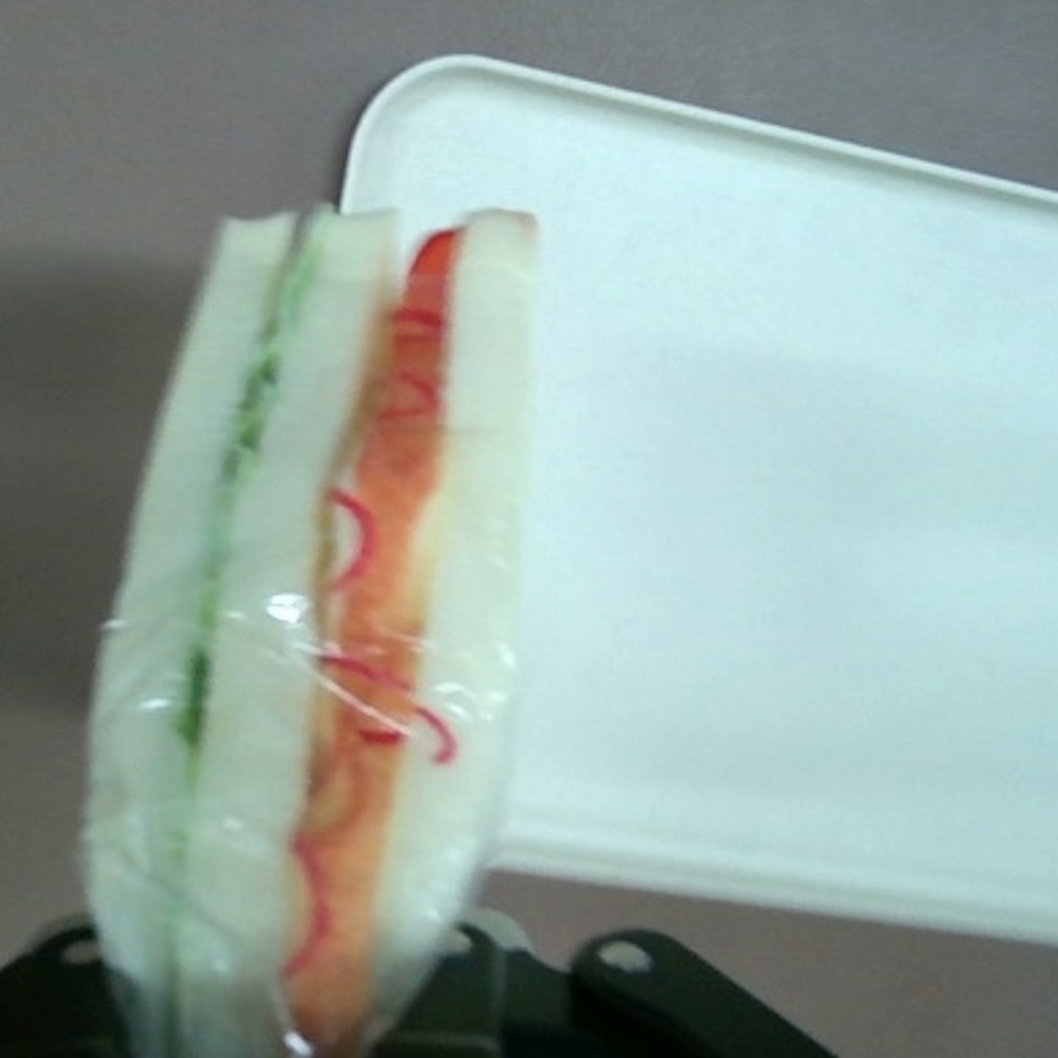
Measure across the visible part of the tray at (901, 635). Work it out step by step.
Physical size ≈ 27.7 cm
Edge pixels: (754, 902), (857, 148)
Size in the image = √((857 - 754)² + (902 - 148)²) = 761 px
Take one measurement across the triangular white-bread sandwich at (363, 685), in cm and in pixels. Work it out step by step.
Physical size ≈ 4.6 cm
Edge pixels: (99, 668), (506, 695)
Size in the image = √((506 - 99)² + (695 - 668)²) = 408 px
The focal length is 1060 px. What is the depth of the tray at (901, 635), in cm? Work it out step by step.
Distance = focal length · physical size / size in the image = 1060 · 27.7 / 761 = 38.6 cm
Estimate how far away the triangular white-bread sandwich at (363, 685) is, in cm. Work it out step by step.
Distance = focal length · physical size / size in the image = 1060 · 4.6 / 408 = 12.0 cm
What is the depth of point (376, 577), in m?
0.116
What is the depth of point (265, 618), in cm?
11.4
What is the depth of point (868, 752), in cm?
39.2
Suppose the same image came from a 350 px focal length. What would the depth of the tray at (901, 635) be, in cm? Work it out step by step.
Distance = focal length · physical size / size in the image = 350 · 27.7 / 761 = 12.7 cm
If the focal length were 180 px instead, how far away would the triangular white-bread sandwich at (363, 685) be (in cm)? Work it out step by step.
Distance = focal length · physical size / size in the image = 180 · 4.6 / 408 = 2.0 cm
